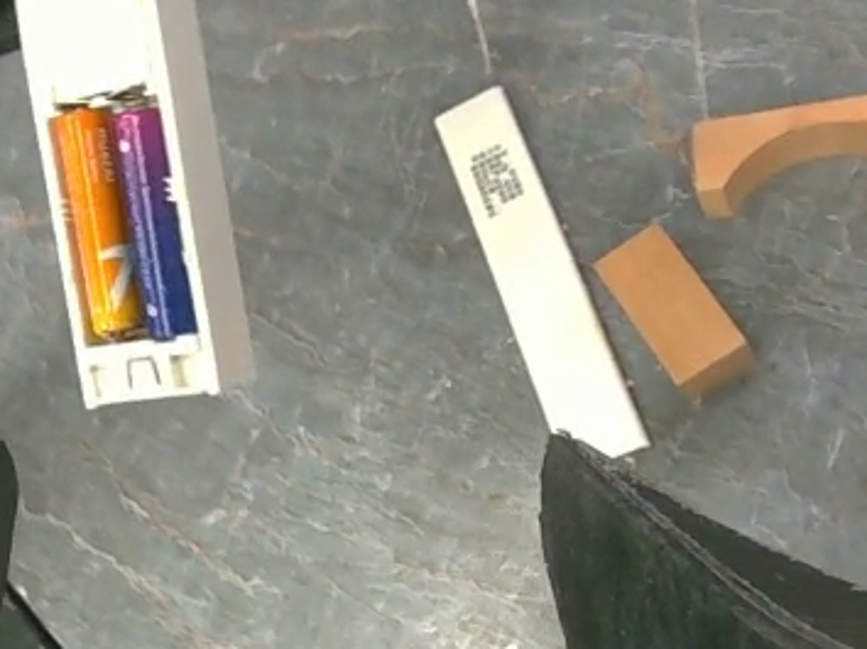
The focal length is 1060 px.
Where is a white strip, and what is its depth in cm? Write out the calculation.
Position in the image: (552, 314)
Endpoints: (501, 295), (575, 265)
Size in the image = sqrt((575 - 501)^2 + (295 - 265)^2) = 80 px
Actual size ≈ 2.8 cm
Distance from the camera = focal length * actual size / size in the image = 1060 * 2.8 / 80 = 37.1 cm
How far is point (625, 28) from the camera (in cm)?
39.4
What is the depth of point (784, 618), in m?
0.083
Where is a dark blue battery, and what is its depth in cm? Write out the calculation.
Position in the image: (140, 131)
Endpoints: (133, 104), (173, 335)
Size in the image = sqrt((173 - 133)^2 + (335 - 104)^2) = 234 px
Actual size ≈ 4.3 cm
Distance from the camera = focal length * actual size / size in the image = 1060 * 4.3 / 234 = 19.5 cm
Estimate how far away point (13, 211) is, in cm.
52.4
